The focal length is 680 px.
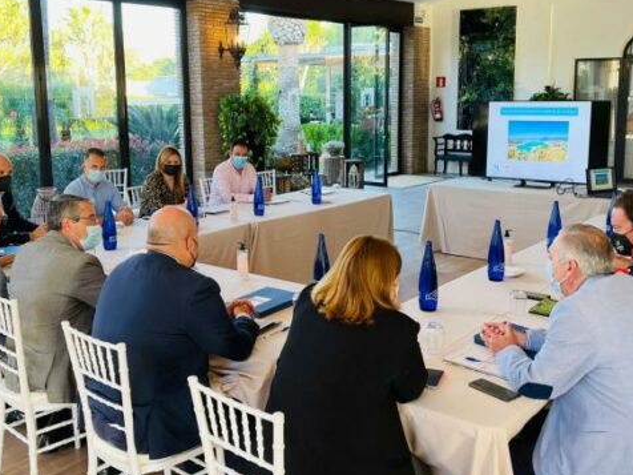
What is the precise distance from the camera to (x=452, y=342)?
8.48ft

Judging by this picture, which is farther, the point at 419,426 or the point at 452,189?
the point at 452,189

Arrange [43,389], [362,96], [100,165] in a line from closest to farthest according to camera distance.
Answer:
[43,389] < [100,165] < [362,96]

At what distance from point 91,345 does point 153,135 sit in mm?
6214

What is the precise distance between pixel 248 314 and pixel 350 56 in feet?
29.8

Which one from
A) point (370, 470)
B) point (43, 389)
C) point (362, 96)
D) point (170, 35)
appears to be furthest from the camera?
point (362, 96)

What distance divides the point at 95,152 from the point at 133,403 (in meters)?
3.05

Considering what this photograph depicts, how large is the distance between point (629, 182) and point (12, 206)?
32.0 feet

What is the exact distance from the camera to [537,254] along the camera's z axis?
3.80 m

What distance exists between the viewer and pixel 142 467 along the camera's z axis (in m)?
2.44

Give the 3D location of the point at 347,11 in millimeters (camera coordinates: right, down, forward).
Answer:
(498, -3595, 10647)

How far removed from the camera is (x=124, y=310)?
2.39 m

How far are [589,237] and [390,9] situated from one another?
33.7ft

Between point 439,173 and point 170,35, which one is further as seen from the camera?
point 439,173

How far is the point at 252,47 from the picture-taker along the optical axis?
957 cm

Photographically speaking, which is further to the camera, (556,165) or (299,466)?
(556,165)

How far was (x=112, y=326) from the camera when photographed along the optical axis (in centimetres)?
243

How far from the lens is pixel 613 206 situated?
9.00ft

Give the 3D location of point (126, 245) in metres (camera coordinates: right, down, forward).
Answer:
(-1.16, 0.05, 4.19)

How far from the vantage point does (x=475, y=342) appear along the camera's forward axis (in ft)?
8.42

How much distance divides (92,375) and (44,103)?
549 cm

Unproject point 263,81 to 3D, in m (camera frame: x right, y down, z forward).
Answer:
(-0.78, -2.32, 10.02)

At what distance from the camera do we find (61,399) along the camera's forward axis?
2.95 meters
